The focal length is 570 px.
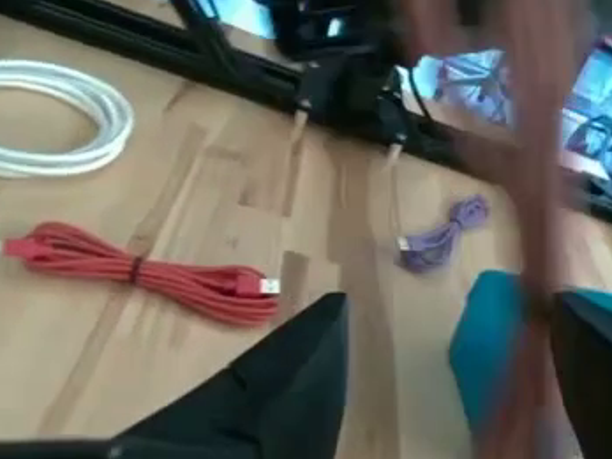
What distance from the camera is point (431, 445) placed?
34.3 centimetres

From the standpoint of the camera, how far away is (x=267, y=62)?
0.647m

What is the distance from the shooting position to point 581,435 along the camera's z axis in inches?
3.38

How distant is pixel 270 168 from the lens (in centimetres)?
52.3

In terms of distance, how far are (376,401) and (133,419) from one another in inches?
5.49

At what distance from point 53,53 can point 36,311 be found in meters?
0.307

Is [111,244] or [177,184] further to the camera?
[177,184]

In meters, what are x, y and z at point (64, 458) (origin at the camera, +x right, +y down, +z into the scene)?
(-0.015, 0.014, 0.038)

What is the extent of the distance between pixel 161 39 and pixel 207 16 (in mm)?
65

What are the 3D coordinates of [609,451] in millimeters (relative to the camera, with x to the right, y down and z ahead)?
(44, 32, 77)

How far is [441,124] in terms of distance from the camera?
2.223 feet

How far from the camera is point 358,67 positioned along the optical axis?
0.599 metres

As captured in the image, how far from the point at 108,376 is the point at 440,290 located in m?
0.253

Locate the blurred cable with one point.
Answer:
(542, 127)

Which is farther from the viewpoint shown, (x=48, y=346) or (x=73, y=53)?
(x=73, y=53)

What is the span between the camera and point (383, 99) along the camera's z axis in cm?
61.9

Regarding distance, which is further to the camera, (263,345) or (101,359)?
(101,359)

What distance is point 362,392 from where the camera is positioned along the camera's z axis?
0.360 m
